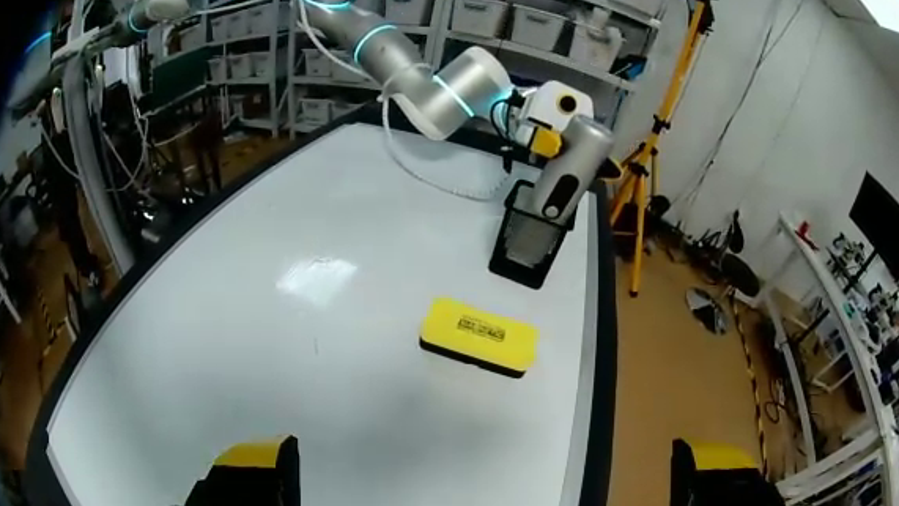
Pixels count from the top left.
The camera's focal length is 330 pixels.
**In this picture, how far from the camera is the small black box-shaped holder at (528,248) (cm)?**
Roughly 37.5 cm.

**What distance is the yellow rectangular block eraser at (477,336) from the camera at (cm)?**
About 31.0 cm from the camera.

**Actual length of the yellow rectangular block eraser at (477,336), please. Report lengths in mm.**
close to 108 mm

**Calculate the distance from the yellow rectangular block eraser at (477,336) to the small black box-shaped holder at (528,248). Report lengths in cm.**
It's about 12.6 cm.

